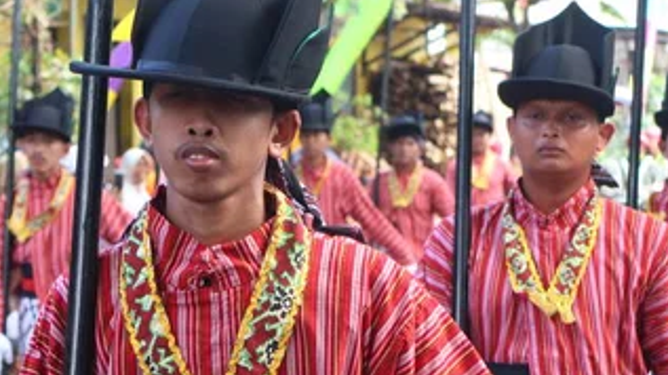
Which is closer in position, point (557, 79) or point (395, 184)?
point (557, 79)

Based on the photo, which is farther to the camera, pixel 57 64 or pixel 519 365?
pixel 57 64

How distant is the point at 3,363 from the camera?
976 centimetres

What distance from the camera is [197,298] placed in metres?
3.32

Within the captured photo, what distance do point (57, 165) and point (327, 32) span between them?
699 centimetres

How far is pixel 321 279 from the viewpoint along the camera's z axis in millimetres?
3346

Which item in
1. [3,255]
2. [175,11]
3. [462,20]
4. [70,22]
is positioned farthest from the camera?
[70,22]

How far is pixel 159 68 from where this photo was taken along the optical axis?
3.11 meters

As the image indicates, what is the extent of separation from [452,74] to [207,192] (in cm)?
2435

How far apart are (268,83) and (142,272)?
434mm

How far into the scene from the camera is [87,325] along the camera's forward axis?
3205mm

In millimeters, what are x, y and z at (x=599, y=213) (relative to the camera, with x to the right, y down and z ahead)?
(707, 70, 5163)

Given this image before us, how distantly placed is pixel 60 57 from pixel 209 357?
44.8 feet

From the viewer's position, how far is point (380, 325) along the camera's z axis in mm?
3342

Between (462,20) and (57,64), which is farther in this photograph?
(57,64)

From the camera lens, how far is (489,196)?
53.6 feet

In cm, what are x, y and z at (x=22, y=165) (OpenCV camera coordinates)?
(-217, -15, 1340)

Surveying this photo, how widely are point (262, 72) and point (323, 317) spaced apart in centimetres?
46

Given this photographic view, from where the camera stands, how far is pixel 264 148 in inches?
129

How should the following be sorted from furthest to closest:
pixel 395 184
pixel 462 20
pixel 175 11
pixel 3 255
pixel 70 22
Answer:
pixel 70 22 > pixel 395 184 > pixel 3 255 > pixel 462 20 > pixel 175 11

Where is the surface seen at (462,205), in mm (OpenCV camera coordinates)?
(299, 42, 4504)

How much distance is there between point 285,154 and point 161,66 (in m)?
0.56

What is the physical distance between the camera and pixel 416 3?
81.8 ft
